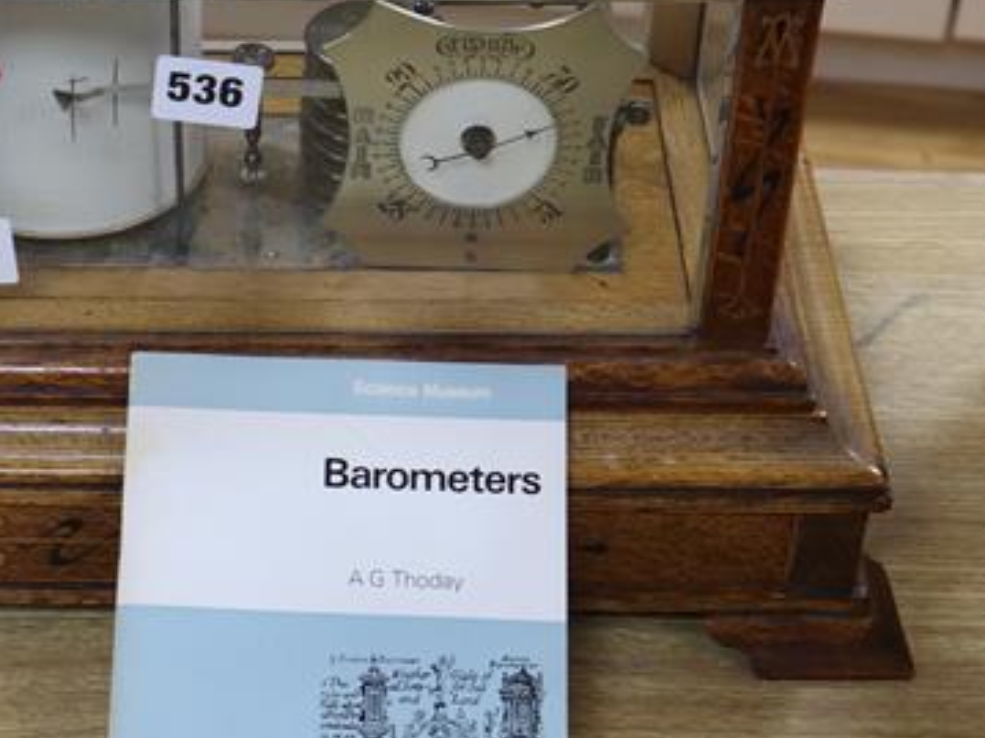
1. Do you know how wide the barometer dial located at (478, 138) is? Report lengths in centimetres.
8.6
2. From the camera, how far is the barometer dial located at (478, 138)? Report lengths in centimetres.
114.0
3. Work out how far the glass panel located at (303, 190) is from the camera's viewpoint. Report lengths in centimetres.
117.3
